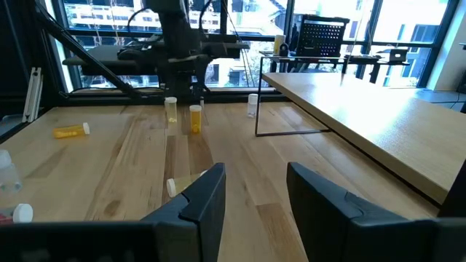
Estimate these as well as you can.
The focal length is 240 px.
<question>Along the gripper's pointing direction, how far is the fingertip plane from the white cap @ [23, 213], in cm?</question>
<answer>About 13.3 centimeters along the axis.</answer>
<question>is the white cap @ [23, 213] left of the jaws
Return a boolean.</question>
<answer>True</answer>
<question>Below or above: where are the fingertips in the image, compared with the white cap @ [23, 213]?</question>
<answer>The fingertips appear above the white cap @ [23, 213] in the image.</answer>
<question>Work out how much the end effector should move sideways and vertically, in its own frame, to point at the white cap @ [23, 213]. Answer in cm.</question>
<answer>It's 27.0 centimeters to the left and 13.6 centimeters down in the gripper's frame.</answer>
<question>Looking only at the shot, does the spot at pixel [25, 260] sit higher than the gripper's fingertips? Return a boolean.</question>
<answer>False.</answer>
